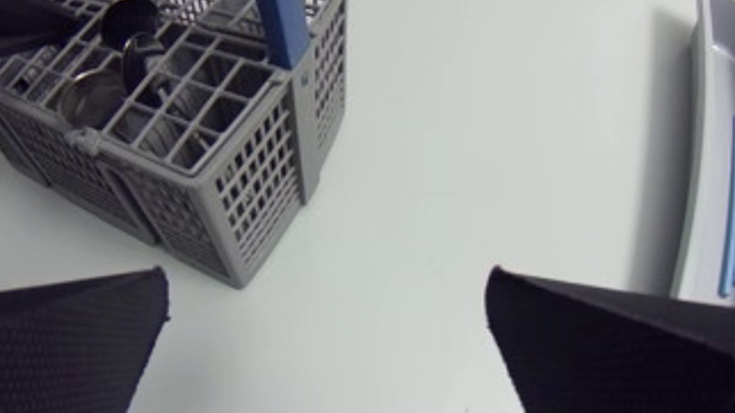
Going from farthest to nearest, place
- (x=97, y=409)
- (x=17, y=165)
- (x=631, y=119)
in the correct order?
(x=631, y=119)
(x=17, y=165)
(x=97, y=409)

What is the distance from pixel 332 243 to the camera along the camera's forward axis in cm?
30.1

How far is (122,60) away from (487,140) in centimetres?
23.5

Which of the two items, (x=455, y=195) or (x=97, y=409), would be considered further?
(x=455, y=195)

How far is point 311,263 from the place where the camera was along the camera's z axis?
11.56 inches

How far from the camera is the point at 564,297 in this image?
8.6 centimetres

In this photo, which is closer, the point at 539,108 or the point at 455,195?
the point at 455,195

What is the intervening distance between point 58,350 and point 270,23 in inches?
5.86

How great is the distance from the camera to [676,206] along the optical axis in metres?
0.319

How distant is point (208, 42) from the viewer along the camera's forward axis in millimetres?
214

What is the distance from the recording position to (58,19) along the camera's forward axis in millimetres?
155

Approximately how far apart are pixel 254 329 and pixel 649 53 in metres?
0.388

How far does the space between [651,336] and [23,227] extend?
353 millimetres

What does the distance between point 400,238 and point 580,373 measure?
22.4 centimetres

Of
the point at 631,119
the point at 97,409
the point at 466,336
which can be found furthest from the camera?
the point at 631,119

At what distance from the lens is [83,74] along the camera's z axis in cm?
19.3

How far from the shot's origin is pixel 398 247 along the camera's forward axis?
11.83 inches

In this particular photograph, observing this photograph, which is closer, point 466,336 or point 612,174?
point 466,336

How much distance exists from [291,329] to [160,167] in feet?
0.418

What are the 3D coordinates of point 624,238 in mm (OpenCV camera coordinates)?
(166, 24, 307)

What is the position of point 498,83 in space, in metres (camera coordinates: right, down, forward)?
(0.098, -0.090, 0.369)

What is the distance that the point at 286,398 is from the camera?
25.5cm

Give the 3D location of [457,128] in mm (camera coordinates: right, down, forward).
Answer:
(61, -52, 346)
